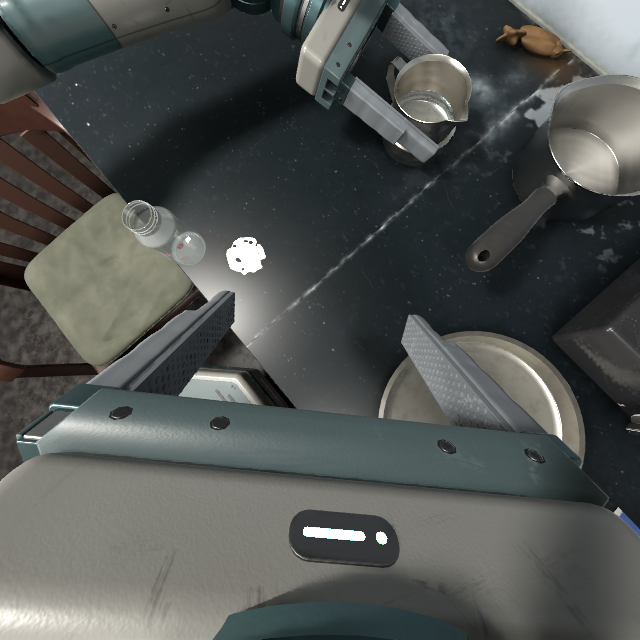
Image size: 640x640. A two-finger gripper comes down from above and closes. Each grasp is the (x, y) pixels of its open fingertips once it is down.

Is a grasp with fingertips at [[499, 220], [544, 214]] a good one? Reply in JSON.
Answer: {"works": false, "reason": "too_narrow"}

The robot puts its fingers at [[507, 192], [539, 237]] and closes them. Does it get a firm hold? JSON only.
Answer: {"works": true}

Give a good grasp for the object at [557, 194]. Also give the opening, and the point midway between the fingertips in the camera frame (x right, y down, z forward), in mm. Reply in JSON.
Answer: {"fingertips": [[507, 201], [536, 233]], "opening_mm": 48, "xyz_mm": [224, -114, 306]}

